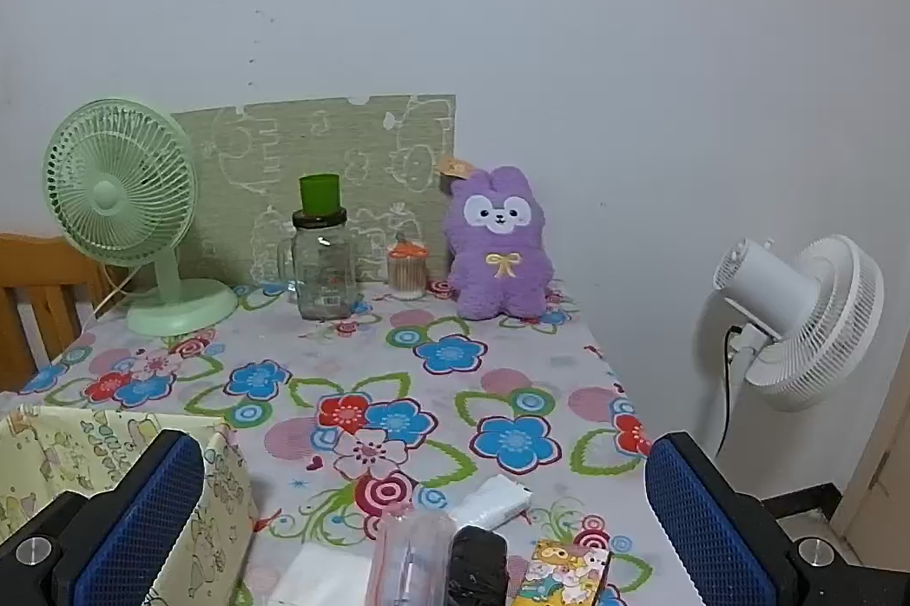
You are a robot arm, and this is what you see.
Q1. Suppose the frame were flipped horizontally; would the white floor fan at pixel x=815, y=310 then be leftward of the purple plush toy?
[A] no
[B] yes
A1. B

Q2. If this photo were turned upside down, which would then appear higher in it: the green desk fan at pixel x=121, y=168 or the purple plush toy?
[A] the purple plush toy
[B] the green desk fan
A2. A

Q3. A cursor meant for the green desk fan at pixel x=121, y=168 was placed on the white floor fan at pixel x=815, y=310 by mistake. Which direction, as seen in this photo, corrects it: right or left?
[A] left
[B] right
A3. A

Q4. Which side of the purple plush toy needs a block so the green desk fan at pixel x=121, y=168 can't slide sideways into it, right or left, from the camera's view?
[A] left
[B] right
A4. A

